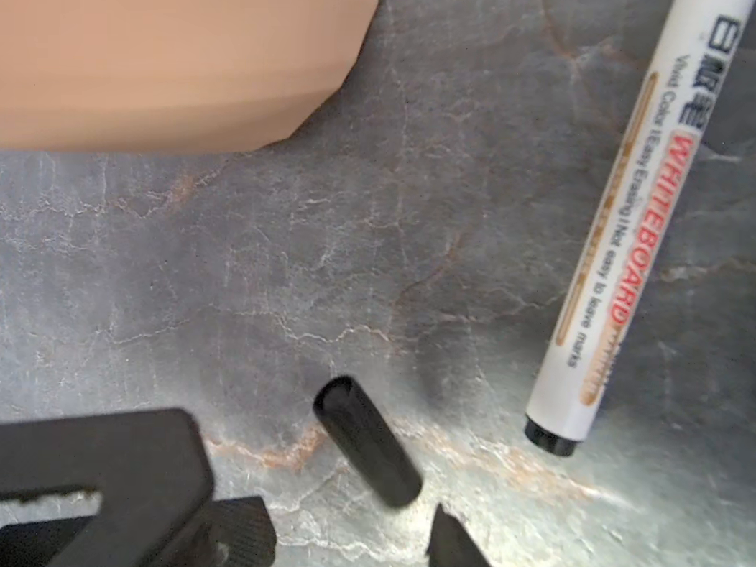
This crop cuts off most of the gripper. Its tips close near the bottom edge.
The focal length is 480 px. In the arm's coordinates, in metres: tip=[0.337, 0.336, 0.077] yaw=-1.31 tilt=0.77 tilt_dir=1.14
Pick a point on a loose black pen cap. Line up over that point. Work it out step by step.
Loose black pen cap: at (366, 453)
Going straight down, the gripper lands at: (442, 446)
Offset right in the image ≈ -0.022 m
Offset up in the image ≈ -0.005 m
Image right, in the arm's axes = (cos(yaw), sin(yaw)) = (cos(-1.31), sin(-1.31)) = (0.258, -0.966)
Image up, in the arm's axes = (-sin(yaw), cos(yaw)) = (0.966, 0.258)
Move = offset right × image right + offset up × image up = -0.022 × (0.258, -0.966) + (-0.005) × (0.966, 0.258) = (-0.011, 0.020) m
Goal = tip + move = (0.337, 0.336) + (-0.011, 0.020) = (0.326, 0.356) m
Distance to move = √((-0.011)² + 0.020²) = 0.023 m
Already lined up (within 0.02 m)? 0.023 ≥ 0.02, so no
